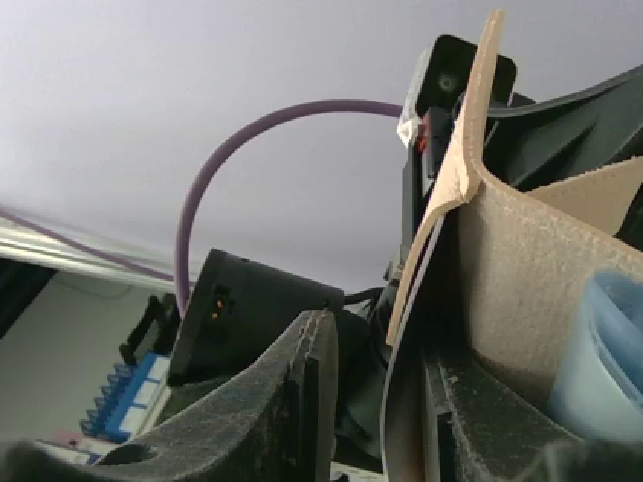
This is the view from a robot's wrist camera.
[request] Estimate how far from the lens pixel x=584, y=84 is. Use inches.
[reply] The camera is 19.9 in from pixel x=584, y=84.
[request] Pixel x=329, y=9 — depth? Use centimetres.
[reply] About 53.4 cm from the camera.
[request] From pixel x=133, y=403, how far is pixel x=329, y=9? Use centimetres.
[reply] ~210.7 cm
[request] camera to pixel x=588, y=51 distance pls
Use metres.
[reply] Around 0.487 m.
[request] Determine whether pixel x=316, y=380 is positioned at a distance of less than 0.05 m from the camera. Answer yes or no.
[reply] No.
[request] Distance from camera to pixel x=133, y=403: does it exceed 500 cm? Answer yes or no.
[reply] No.
